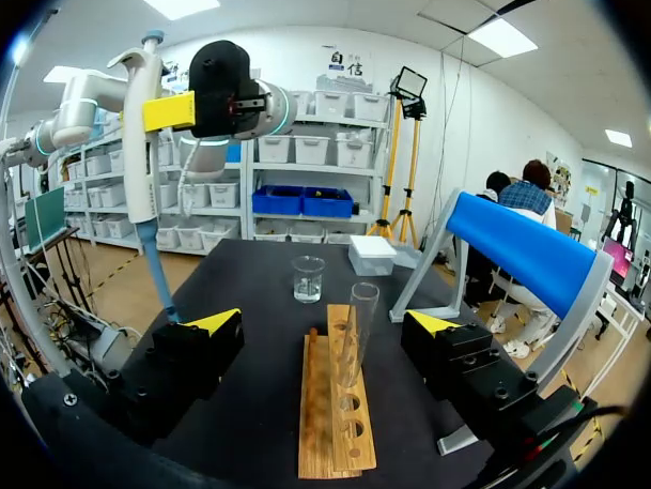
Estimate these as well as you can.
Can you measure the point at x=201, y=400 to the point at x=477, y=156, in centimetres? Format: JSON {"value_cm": 320.4}
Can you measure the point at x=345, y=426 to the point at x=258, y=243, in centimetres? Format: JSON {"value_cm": 65.0}
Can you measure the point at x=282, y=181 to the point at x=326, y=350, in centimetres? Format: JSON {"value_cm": 220.3}
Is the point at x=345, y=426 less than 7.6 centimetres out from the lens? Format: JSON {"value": false}
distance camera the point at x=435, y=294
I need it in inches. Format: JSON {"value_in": 20.1}
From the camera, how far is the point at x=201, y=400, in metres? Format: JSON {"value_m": 0.221}
